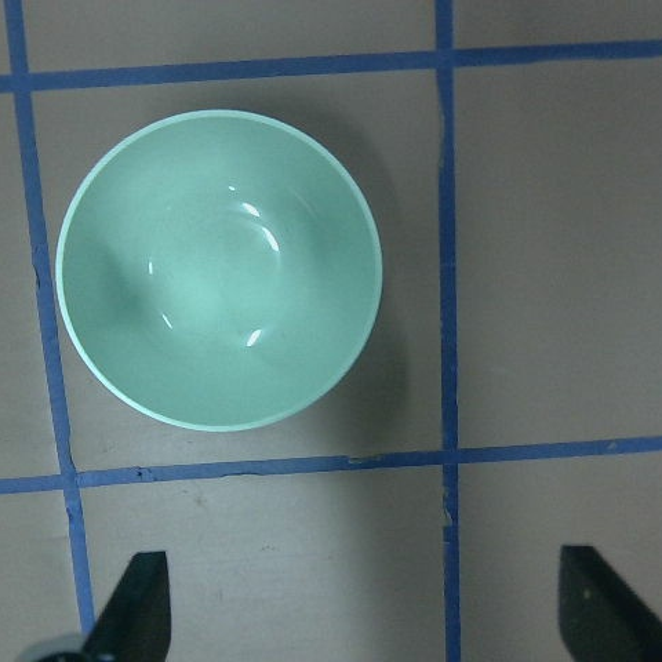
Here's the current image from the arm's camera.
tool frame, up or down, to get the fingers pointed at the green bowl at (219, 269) up
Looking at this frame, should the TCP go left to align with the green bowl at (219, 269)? yes
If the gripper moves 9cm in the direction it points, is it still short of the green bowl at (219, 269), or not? yes
